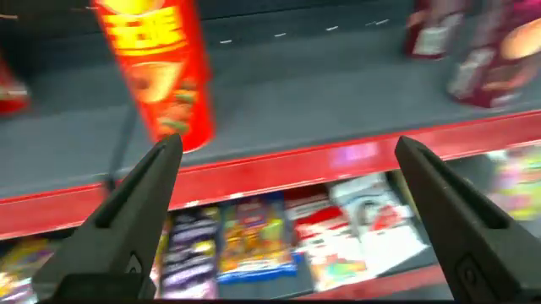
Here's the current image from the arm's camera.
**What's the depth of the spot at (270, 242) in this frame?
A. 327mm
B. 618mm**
B. 618mm

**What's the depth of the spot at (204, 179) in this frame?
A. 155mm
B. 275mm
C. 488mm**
B. 275mm

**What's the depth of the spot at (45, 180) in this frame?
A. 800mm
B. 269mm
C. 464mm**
B. 269mm

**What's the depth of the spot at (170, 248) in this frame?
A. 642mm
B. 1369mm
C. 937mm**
A. 642mm

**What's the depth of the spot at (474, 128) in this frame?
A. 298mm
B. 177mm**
A. 298mm

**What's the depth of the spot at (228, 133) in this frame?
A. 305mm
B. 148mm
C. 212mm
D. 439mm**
A. 305mm

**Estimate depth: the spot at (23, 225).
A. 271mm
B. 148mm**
A. 271mm

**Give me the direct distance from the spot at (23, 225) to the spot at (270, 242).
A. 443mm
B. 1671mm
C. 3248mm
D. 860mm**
A. 443mm

